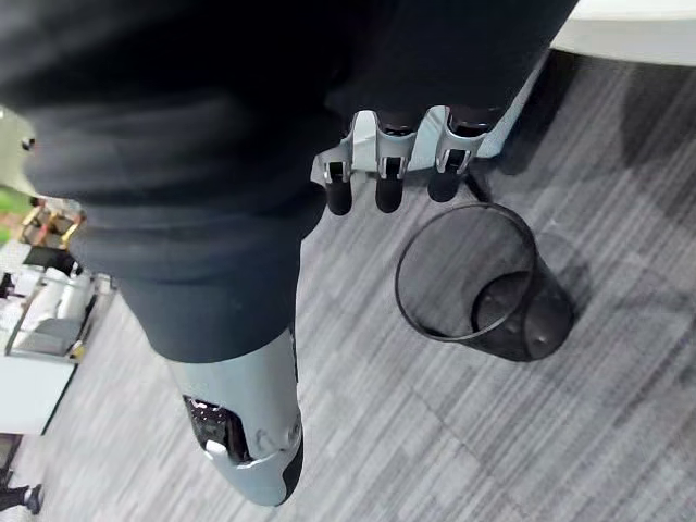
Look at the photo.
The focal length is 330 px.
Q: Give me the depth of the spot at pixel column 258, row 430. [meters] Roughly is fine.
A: Approx. 0.09 m.
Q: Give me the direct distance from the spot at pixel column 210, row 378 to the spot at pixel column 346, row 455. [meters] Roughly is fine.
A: Approx. 0.81 m.
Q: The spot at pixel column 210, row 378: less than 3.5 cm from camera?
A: No.
